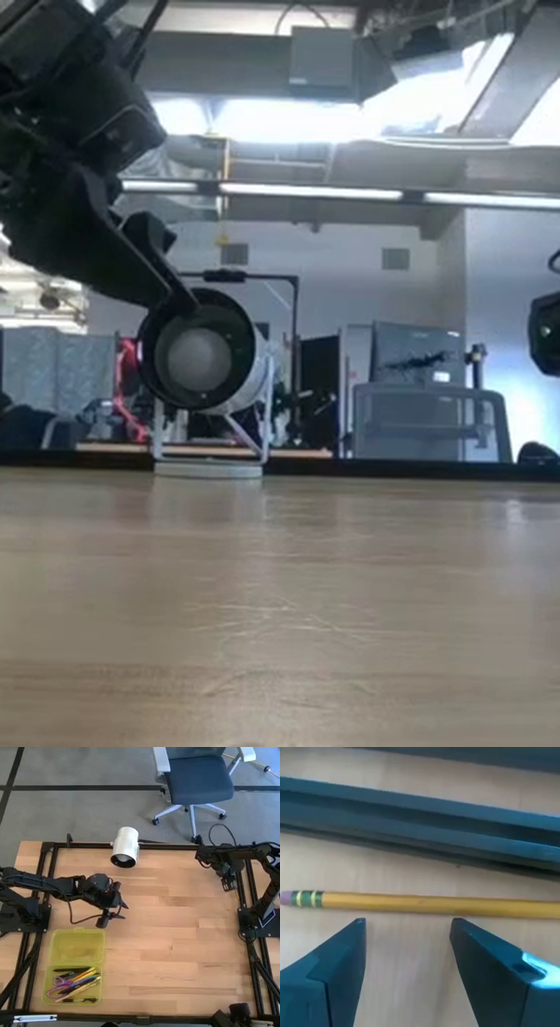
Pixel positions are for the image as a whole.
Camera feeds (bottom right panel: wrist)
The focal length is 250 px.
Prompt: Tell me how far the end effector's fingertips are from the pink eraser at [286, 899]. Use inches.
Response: That's about 2.4 in.

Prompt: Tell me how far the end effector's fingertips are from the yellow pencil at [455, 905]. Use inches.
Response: That's about 0.8 in.

